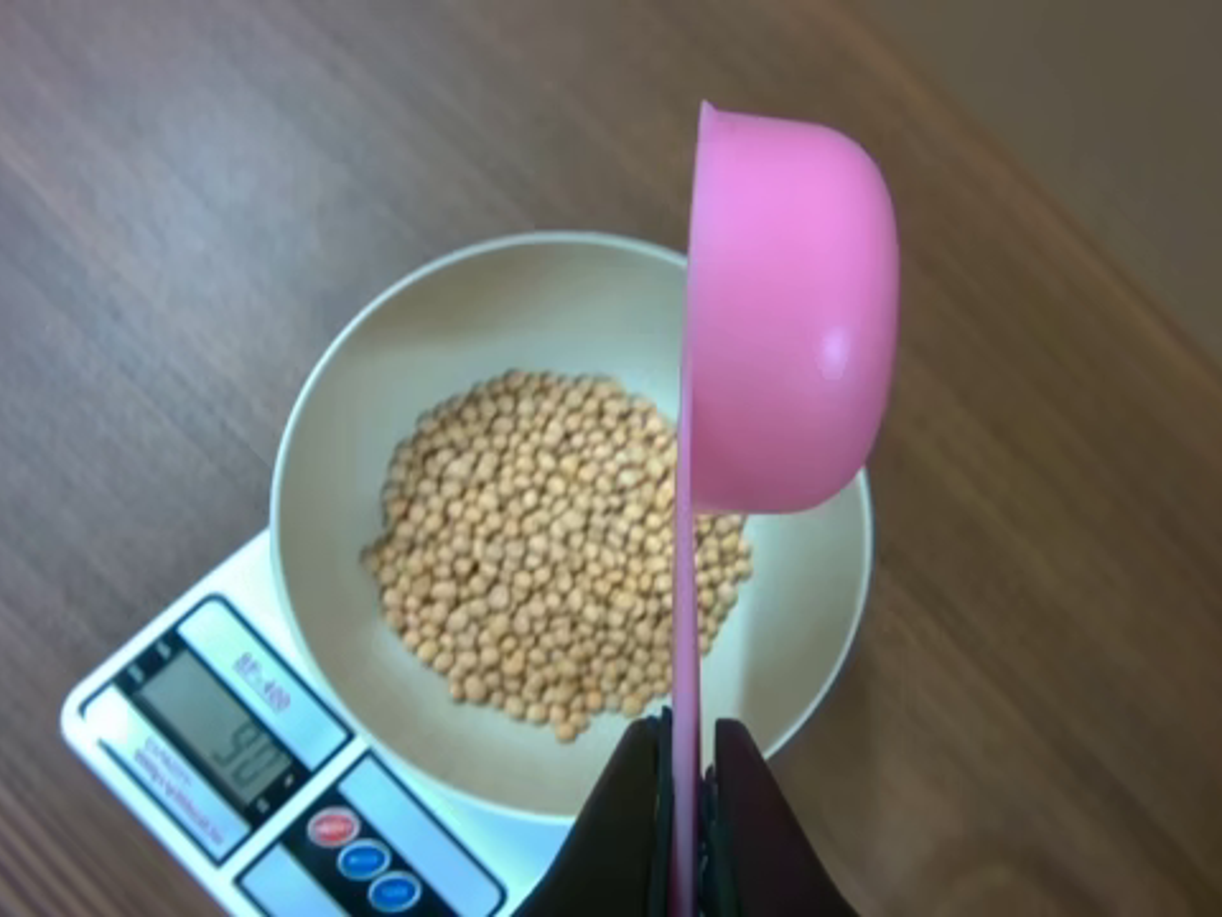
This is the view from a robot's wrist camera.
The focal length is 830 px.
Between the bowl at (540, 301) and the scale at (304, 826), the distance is 0.185m.
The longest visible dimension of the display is 0.051m.
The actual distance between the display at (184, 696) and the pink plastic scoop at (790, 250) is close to 0.255m.
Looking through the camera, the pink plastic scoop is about 0.114m away.
